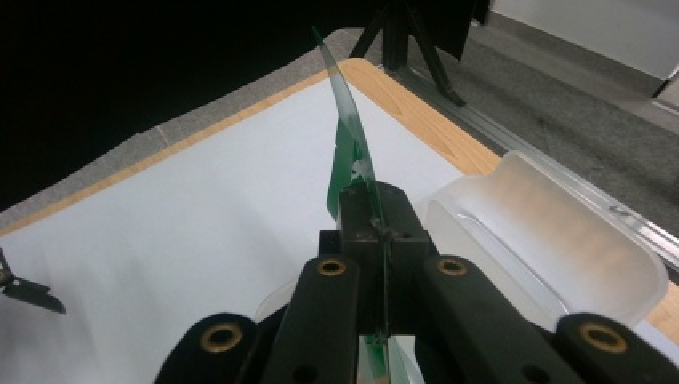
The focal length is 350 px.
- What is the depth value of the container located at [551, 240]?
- Roughly 26.9 centimetres.
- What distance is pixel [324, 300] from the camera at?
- Depth: 6.2 centimetres.
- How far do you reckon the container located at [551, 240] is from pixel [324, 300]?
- Just about 26.8 centimetres.
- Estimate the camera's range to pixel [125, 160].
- About 126.7 centimetres.
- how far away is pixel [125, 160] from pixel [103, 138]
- 12.2 centimetres or so.
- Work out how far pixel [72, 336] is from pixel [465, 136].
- The distance is about 44.5 centimetres.
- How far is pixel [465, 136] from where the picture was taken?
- I'd estimate 41.9 centimetres.
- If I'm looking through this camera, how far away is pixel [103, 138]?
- The camera is 116.5 centimetres from pixel [103, 138].
